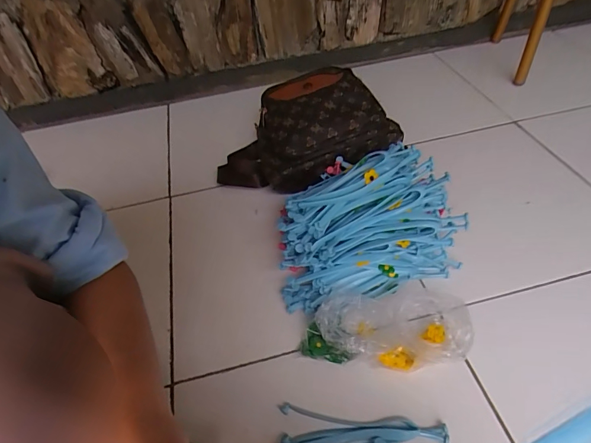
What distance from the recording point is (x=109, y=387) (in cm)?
19.8

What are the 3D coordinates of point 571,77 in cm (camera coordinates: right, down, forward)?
(70.0, -36.4, 95.2)

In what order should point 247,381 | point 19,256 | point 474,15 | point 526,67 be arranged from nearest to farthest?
point 19,256 → point 247,381 → point 526,67 → point 474,15

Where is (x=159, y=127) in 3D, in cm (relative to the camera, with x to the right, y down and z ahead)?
(-36.1, -25.0, 99.4)

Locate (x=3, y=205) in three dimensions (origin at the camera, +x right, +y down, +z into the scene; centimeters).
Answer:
(-16.7, -0.9, 21.5)

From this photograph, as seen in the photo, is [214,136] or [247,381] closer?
[247,381]

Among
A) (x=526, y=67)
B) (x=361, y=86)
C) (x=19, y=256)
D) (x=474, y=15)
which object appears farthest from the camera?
(x=474, y=15)

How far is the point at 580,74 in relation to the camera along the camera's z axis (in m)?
0.97

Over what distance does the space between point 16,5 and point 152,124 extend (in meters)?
0.35

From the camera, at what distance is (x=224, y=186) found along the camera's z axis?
76.4 centimetres

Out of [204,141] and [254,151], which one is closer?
[254,151]

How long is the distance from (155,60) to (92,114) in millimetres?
215

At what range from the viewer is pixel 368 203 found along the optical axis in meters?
0.53

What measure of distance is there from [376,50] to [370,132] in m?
0.49

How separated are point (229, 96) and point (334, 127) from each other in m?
0.43

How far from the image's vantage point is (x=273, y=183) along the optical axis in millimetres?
714

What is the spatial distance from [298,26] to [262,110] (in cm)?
36.2

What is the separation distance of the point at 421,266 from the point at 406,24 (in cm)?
76.7

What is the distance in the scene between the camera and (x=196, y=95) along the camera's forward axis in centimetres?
99.0

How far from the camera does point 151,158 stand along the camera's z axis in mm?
1008

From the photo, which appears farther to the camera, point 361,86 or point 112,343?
point 361,86

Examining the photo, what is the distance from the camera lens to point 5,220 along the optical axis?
0.715 feet

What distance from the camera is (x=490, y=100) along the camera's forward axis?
1.02 m
